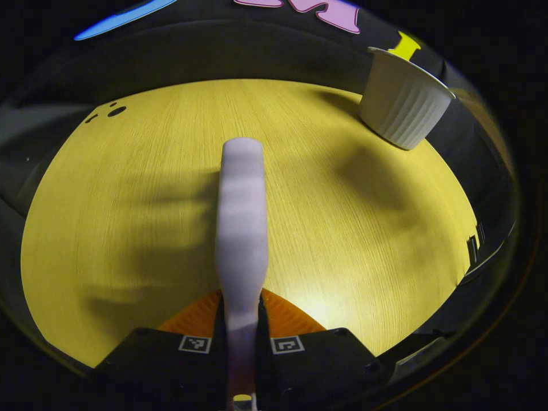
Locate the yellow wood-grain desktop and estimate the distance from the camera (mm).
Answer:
[135,229], 144 mm

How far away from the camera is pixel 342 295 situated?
0.15 meters

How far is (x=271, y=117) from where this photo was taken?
286 mm

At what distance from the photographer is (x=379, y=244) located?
19.0 cm

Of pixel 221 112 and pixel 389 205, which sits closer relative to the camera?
pixel 389 205

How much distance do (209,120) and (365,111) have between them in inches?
12.89

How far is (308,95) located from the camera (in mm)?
377

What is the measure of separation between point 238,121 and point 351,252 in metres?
0.27

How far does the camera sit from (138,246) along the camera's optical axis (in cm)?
13.6

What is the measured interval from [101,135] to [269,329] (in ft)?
1.35

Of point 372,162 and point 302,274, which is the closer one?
point 302,274

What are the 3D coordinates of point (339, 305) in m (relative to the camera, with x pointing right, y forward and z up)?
(0.068, 0.145, -0.108)

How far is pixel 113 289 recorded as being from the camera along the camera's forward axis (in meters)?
0.10

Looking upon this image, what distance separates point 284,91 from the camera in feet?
1.21

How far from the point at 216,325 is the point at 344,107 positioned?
20.23 inches

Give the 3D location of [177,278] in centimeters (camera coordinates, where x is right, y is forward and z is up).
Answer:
(-8.1, 13.1, -7.3)

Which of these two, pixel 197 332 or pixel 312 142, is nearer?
pixel 197 332

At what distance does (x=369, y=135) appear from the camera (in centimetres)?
32.2

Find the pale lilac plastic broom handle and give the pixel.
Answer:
[242,229]
